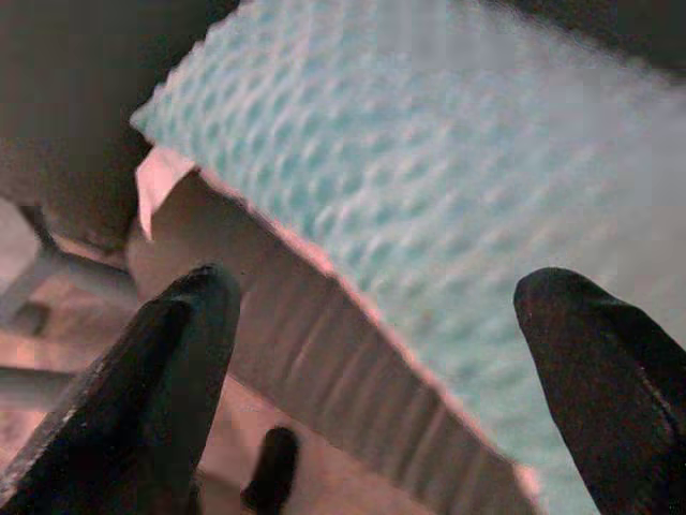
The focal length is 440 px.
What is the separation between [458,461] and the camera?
0.223 m

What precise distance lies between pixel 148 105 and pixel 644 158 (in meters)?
0.281

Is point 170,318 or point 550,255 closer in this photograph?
point 170,318

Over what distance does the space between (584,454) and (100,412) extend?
0.262 feet

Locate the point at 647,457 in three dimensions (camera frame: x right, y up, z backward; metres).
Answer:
(0.043, -0.030, -0.062)

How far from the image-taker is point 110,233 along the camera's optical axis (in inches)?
14.12

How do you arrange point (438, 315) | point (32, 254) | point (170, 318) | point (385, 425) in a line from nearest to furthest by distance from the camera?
point (170, 318)
point (438, 315)
point (385, 425)
point (32, 254)

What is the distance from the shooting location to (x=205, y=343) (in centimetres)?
7.8

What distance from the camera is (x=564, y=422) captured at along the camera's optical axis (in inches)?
3.32

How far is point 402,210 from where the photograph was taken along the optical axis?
17.8cm

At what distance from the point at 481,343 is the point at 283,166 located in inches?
4.63

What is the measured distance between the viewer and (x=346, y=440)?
10.60 inches

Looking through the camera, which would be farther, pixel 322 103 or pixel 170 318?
pixel 322 103

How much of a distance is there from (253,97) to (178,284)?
0.536 feet

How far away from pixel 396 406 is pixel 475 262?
0.376ft

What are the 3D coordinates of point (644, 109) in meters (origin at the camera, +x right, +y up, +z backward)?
(0.116, 0.054, -0.166)

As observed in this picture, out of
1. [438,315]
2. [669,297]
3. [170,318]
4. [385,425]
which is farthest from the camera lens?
[385,425]

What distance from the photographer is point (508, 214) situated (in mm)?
163

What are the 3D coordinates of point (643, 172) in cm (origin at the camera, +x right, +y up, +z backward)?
(10.8, 2.8, -15.5)

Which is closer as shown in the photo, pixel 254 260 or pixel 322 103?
pixel 322 103

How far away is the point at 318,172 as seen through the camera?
19.6cm

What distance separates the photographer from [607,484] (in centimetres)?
7.1

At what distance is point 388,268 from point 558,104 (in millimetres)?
96
